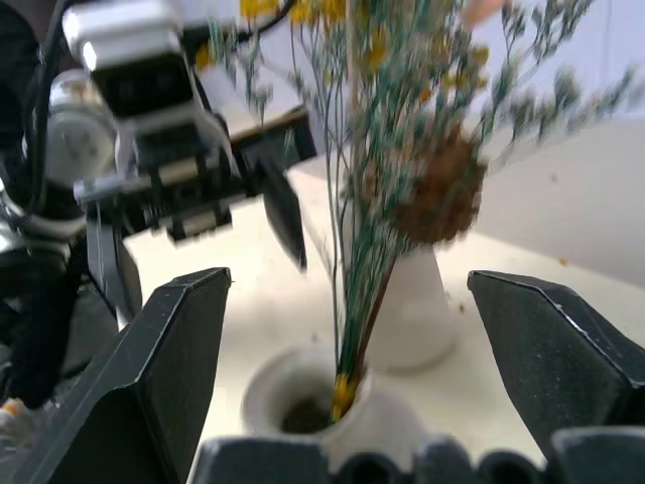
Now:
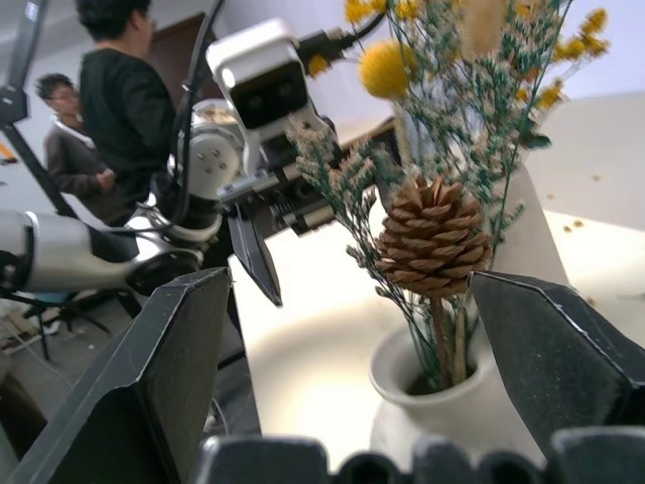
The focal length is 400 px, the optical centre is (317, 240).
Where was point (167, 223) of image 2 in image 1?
[20, 213]
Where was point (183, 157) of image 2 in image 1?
[38, 140]
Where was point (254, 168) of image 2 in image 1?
[126, 163]
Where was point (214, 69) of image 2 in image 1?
[71, 42]
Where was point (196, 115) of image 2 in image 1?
[59, 89]
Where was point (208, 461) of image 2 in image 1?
on the gripper
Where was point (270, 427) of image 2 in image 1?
hidden
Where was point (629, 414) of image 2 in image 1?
on the gripper
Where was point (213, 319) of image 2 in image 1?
on the gripper
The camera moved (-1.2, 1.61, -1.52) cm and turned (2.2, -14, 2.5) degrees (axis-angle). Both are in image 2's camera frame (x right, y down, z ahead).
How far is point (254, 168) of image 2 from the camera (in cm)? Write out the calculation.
Same point in image 1: (126, 163)
Lens distortion: small
With the camera's turn undone = (126, 163) rotated by (-2.2, 14, -2.5) degrees = (234, 190)
Parallax in y = 190 - 168 = 22 px
Pixels from centre = 190 - 240 = -50 px
Depth = (focal length * move down - pixels from centre * move ahead) / parallax = (400 * 1.61 - (-50) * (-1.52)) / 22 = (644 - 76) / 22 = 568 / 22 = 25.8 cm
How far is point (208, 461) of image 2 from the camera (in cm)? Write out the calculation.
Same point in image 1: it moves with the camera, so can't triangulate
Depth by eye ~ 4.7 cm
